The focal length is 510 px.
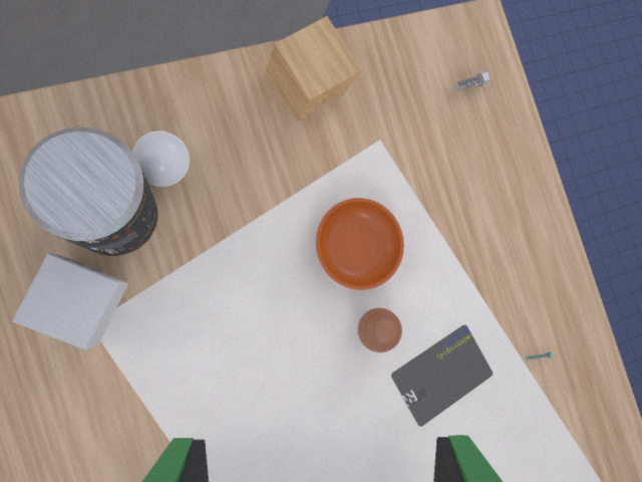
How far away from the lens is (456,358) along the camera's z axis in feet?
1.508

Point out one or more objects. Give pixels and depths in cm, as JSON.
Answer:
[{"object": "ball", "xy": [379, 329], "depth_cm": 40.9}, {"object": "can", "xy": [88, 191], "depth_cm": 28.7}, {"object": "bolt", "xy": [548, 354], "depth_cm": 47.9}, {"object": "card", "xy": [441, 375], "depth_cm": 45.5}, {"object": "block", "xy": [70, 301], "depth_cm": 34.5}, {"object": "bowl", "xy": [359, 243], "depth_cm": 44.6}]

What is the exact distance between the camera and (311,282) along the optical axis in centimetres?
43.6

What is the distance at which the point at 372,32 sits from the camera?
0.475m

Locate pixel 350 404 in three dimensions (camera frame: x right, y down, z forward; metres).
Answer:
(0.025, 0.139, 0.433)

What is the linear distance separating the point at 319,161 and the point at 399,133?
0.271 ft

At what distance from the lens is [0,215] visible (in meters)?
0.385

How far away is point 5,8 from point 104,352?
538 mm

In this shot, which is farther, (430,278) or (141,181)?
(430,278)

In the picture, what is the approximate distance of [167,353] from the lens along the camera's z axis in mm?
403

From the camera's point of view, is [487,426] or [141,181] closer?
[141,181]

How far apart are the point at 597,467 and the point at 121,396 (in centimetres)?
43.6

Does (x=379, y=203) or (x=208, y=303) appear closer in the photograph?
(x=208, y=303)

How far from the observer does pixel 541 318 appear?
1.593 feet

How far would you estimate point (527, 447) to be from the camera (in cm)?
46.8

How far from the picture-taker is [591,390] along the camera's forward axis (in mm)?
490

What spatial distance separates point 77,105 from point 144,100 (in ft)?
0.169

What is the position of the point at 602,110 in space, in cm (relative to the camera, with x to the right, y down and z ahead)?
(78.8, -36.4, 142.5)
